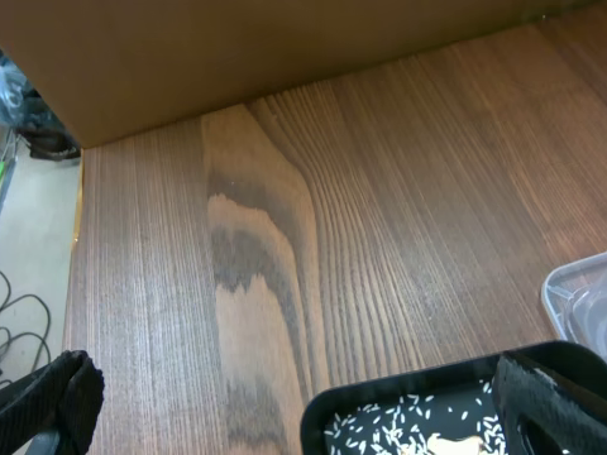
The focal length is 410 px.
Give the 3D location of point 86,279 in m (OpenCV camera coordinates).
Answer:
(-0.204, 0.049, 0.382)

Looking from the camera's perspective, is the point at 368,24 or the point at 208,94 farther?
the point at 208,94

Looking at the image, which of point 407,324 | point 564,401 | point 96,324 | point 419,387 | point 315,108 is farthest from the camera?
point 315,108

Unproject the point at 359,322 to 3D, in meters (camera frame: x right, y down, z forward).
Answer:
(0.043, 0.074, 0.317)

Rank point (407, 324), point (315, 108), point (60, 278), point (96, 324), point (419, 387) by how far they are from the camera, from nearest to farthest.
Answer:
point (419, 387), point (407, 324), point (96, 324), point (315, 108), point (60, 278)

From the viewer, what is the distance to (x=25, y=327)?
49.25 inches

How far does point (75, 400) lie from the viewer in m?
0.085

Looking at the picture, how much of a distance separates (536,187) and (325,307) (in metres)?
0.204

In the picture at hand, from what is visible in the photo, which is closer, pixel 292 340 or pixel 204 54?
pixel 292 340

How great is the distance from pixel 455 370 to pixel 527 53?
13.22 inches

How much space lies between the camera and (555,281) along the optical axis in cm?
30.2

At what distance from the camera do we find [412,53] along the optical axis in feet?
1.461

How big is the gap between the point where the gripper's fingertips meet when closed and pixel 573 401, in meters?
0.055

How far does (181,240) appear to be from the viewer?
0.384 m

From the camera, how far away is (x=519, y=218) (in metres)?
0.335

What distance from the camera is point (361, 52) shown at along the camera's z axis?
43.2 cm

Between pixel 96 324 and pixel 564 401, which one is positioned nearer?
pixel 564 401

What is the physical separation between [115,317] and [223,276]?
0.102m

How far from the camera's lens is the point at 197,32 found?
14.95 inches

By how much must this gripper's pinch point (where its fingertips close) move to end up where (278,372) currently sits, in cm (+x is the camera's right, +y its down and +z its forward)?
(-1.7, 7.6, 21.5)

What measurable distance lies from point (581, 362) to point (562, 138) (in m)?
0.209

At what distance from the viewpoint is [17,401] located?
0.068 metres

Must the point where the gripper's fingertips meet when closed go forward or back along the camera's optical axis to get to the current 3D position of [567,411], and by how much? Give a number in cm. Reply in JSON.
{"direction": "back", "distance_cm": 2.5}

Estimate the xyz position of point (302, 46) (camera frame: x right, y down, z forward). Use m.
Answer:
(-0.001, -0.183, 0.414)

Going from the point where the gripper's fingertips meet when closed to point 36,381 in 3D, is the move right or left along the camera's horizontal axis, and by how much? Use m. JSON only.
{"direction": "left", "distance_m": 0.047}

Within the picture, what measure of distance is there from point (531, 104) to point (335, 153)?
0.622ft

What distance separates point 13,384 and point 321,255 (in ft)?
0.936
